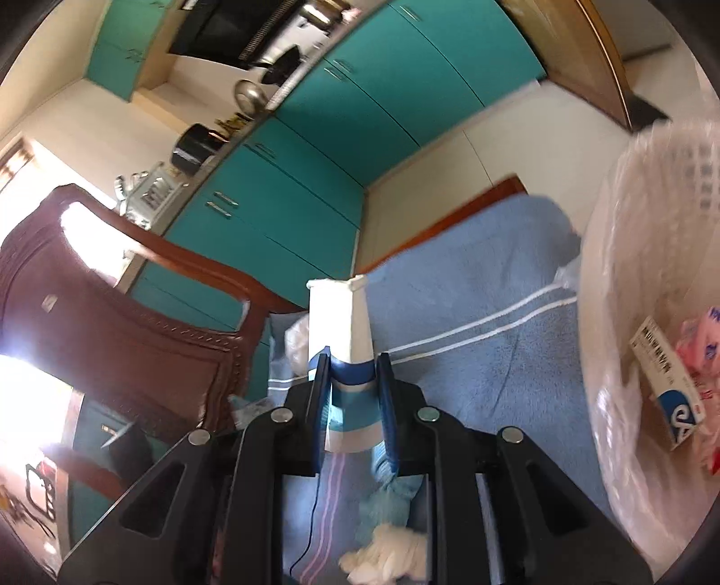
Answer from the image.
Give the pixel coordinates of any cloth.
(472, 315)
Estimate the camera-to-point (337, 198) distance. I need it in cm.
131.3 centimetres
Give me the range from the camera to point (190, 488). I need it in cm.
4.3 centimetres
